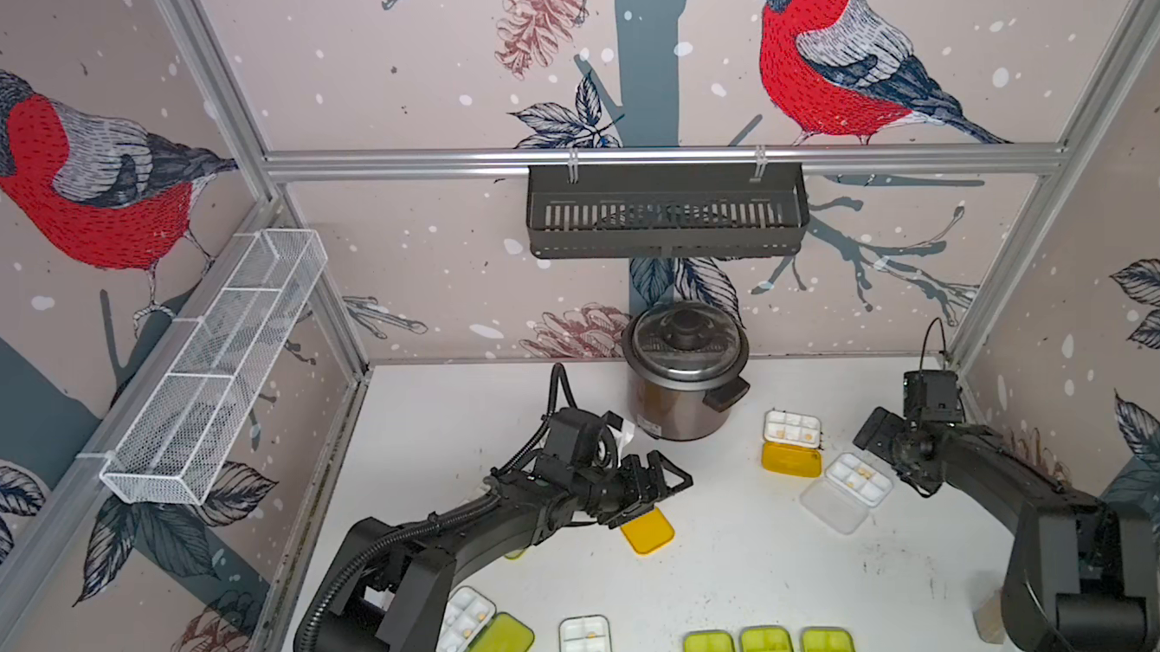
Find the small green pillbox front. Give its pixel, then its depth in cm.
(586, 643), 87.6 cm
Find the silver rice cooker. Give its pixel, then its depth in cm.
(684, 358), 98.3 cm
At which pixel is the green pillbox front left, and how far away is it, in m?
(488, 643), 0.879 m
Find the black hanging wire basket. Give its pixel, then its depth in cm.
(761, 209), 95.8 cm
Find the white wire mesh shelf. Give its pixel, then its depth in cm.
(176, 450), 71.4 cm
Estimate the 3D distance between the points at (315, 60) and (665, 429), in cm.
73.4
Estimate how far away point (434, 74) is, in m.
0.887
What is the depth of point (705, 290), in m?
1.177
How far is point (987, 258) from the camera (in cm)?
109.7
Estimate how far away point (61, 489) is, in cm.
61.7
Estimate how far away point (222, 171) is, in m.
0.901
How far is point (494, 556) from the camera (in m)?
0.612
